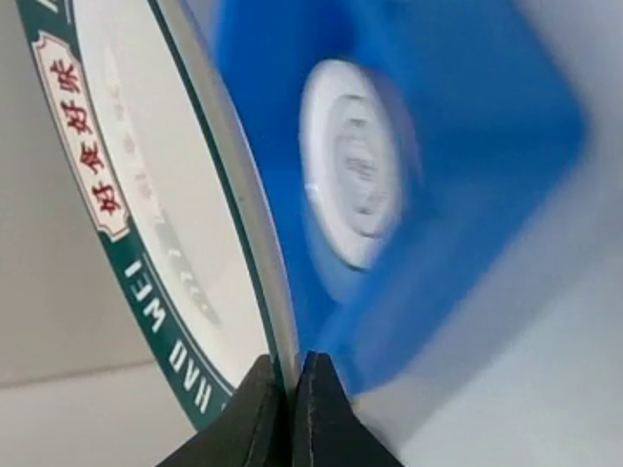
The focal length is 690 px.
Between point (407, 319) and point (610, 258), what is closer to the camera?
point (610, 258)

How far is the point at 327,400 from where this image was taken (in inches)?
4.25

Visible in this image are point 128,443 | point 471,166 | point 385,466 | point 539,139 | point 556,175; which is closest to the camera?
point 385,466

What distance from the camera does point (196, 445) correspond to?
0.089 m

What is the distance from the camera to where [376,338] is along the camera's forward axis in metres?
0.440

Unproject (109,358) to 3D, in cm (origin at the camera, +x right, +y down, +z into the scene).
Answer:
(-29.5, 18.4, 99.7)

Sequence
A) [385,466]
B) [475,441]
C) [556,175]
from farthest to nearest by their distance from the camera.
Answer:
[475,441], [556,175], [385,466]

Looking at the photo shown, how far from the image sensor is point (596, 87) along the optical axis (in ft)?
1.224

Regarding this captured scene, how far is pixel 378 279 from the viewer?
358mm

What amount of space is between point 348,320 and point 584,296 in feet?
0.455

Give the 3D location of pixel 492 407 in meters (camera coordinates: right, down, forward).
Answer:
(0.133, 0.128, 0.492)

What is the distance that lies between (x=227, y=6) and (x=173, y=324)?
0.370 meters

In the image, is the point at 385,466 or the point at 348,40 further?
the point at 348,40

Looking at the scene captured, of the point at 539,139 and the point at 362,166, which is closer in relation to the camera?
the point at 539,139

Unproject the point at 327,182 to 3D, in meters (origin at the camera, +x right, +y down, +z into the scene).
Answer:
(0.015, -0.046, 0.630)

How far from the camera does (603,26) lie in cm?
36.6

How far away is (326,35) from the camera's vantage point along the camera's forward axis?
58.0 centimetres

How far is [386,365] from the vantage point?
20.85 inches

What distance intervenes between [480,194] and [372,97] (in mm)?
232

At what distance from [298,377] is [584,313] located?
0.319 meters

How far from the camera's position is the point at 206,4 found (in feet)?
1.816

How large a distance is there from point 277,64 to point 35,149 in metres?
0.229

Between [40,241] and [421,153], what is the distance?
0.549 meters
